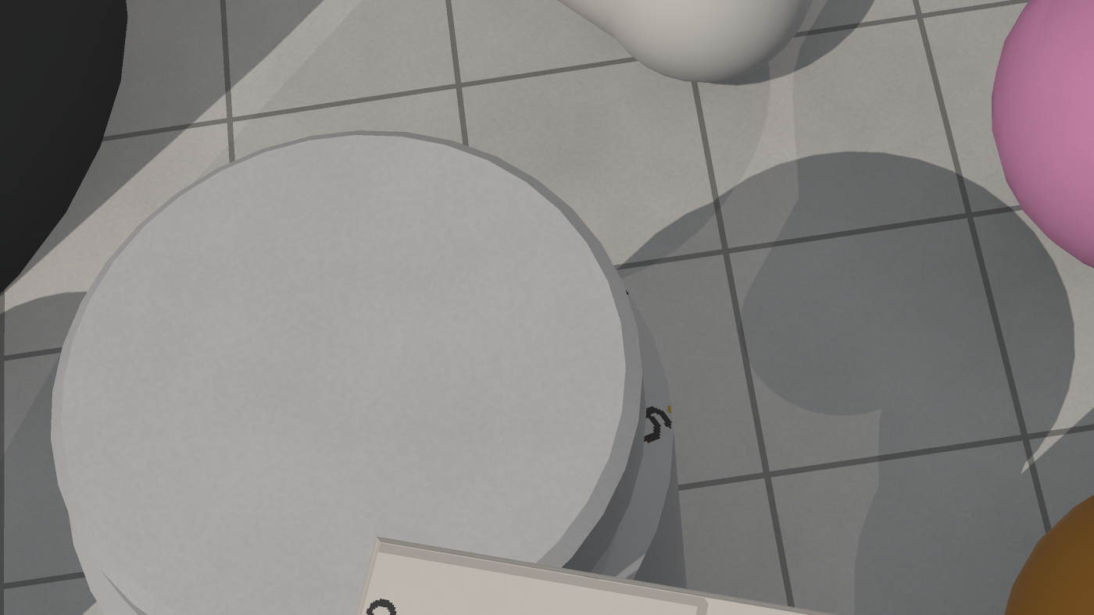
distance from camera to the point at (x=81, y=577)	40.4cm.
distance from camera to the point at (x=57, y=76)	42.2cm.
distance from camera to the point at (x=395, y=111)	44.7cm.
